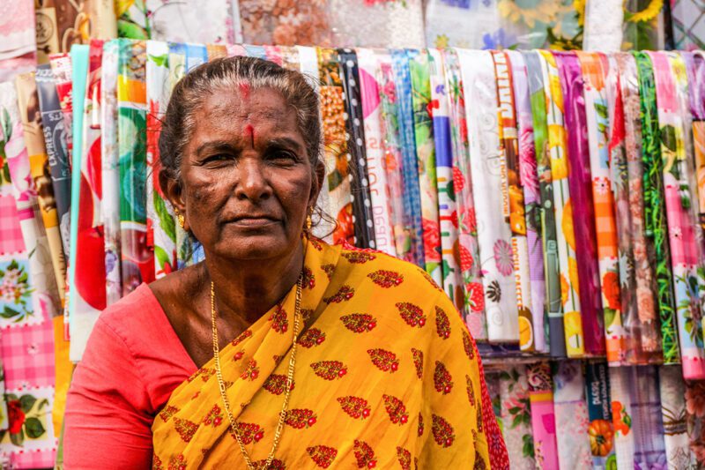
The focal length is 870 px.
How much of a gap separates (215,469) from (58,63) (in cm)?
162

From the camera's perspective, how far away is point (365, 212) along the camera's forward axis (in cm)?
270

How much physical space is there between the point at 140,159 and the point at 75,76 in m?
0.32

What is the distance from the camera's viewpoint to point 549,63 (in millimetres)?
2850

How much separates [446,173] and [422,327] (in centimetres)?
114

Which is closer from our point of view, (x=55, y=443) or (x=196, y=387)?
(x=196, y=387)

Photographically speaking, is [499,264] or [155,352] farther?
[499,264]

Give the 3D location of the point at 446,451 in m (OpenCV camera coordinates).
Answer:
(0.18, 0.41, 1.66)

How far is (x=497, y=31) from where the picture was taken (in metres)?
3.27

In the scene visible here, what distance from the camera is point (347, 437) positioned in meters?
1.56

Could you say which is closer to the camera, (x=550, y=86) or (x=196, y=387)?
(x=196, y=387)

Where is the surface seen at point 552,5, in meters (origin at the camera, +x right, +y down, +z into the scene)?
(0.76, -0.87, 3.29)

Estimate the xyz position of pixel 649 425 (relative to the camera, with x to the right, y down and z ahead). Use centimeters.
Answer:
(100, 64, 293)

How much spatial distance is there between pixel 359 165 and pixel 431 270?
40 cm

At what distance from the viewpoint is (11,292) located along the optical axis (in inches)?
109

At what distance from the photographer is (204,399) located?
1558mm

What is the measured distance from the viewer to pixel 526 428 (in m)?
2.93

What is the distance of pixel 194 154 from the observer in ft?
5.16

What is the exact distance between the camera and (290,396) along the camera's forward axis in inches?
62.2

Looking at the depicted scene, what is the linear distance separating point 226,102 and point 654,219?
68.3 inches

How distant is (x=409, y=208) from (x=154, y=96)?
855 mm
